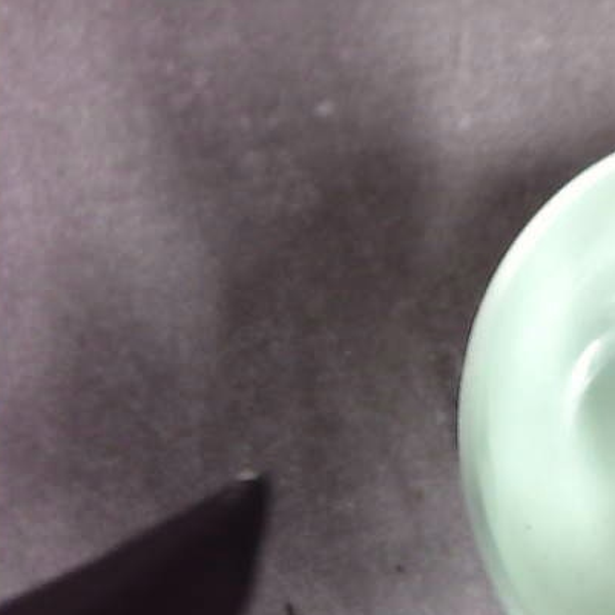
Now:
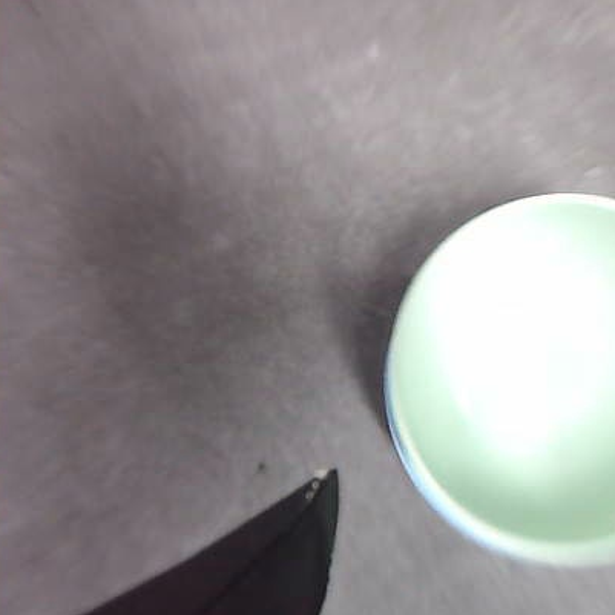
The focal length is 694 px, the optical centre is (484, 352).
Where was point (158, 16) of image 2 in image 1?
out of view
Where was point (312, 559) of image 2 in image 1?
on the gripper
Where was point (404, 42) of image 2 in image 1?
out of view
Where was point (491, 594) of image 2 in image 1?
out of view
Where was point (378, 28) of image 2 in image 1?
out of view
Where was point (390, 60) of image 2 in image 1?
out of view
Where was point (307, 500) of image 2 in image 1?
on the gripper
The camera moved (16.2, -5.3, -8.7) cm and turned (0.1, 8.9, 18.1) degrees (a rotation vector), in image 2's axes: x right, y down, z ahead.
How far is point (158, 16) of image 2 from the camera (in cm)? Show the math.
Match in image 1: out of view, so can't triangulate
Depth by eye ≈ 35.9 cm
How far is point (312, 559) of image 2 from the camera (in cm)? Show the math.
Match in image 1: it moves with the camera, so can't triangulate
Depth by eye ≈ 11.6 cm
